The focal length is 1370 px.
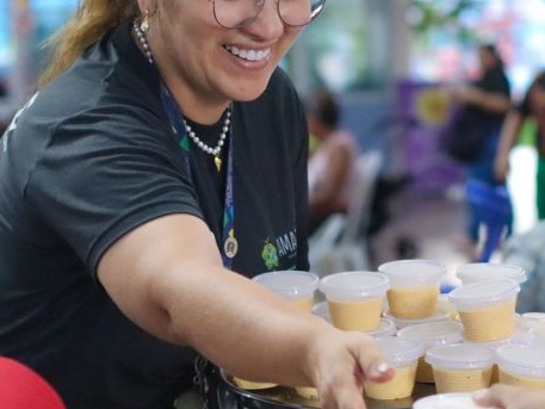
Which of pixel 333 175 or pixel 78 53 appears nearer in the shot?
pixel 78 53

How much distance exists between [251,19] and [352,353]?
64 centimetres

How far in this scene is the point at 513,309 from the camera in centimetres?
218

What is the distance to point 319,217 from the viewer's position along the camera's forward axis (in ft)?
28.7

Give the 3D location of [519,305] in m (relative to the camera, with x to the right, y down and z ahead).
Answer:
(0.75, 0.31, 4.12)

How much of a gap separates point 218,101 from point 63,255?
1.19 feet

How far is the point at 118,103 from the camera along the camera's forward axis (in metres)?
2.06

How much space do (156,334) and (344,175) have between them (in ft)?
23.3

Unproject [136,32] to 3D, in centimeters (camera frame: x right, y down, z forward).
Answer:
(-22, -27, 221)

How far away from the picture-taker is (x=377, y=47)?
15503mm

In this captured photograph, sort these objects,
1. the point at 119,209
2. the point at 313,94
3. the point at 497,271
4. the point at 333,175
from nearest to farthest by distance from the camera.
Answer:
1. the point at 119,209
2. the point at 497,271
3. the point at 333,175
4. the point at 313,94

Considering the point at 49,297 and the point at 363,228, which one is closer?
the point at 49,297

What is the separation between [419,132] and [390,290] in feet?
43.7

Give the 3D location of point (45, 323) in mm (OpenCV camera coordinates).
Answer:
(-353, 187, 2160)

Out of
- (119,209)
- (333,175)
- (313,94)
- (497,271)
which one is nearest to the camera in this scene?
(119,209)

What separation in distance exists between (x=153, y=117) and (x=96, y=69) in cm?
12

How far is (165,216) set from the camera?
1.87m

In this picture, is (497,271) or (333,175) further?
(333,175)

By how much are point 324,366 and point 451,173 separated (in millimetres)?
14063

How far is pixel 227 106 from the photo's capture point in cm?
230

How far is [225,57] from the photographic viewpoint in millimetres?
2121

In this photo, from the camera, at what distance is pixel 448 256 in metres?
11.9

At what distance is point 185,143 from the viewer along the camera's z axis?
2.20m
